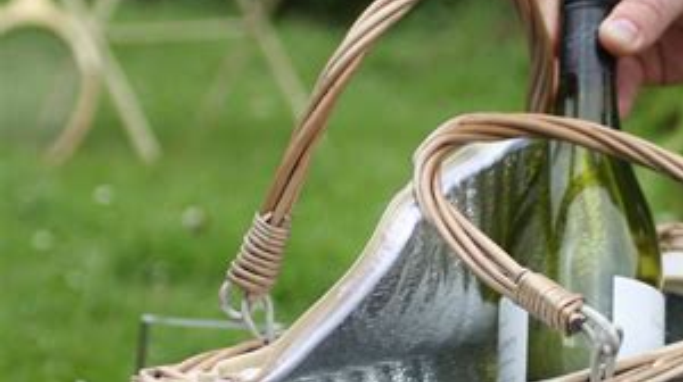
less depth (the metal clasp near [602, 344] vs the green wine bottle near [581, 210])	The metal clasp
